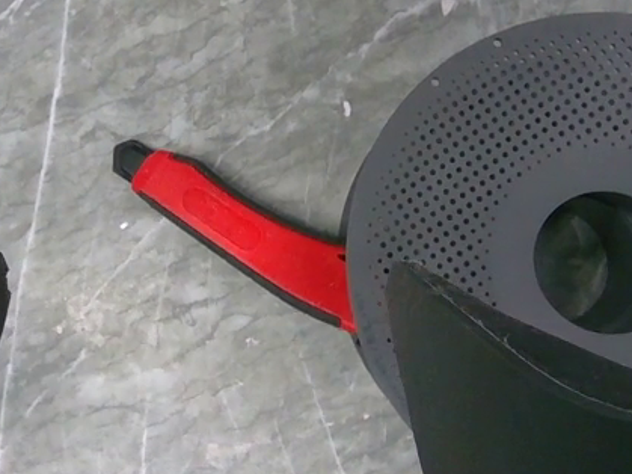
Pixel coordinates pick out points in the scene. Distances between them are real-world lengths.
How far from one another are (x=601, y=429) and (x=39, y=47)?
1.117 feet

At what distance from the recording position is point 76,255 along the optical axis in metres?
0.329

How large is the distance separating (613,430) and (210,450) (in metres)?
0.282

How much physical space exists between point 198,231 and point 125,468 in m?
0.124

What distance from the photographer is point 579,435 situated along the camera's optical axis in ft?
0.250

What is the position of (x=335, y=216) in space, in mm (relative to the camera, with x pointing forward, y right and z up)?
(335, 9, 11)

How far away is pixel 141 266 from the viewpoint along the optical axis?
1.082 feet

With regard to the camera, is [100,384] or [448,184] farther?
[100,384]

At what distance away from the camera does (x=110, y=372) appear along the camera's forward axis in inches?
12.85

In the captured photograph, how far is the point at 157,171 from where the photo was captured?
316mm

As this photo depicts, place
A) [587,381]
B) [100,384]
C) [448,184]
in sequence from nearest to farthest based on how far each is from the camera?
[587,381] → [448,184] → [100,384]

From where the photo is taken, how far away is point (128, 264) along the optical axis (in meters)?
0.330

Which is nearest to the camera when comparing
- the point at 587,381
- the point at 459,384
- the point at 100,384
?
the point at 587,381

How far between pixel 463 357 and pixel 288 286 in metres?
0.204

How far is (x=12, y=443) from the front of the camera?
32.2cm

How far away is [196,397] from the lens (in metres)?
0.327

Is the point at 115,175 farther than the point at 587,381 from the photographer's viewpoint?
Yes

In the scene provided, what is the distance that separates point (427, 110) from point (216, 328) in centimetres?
14.8

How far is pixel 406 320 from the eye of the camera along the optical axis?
138mm

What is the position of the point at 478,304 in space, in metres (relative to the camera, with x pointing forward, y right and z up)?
(0.120, 0.028, -0.011)

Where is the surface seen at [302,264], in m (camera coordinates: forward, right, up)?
(0.310, -0.007, -0.013)

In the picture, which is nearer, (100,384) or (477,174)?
(477,174)
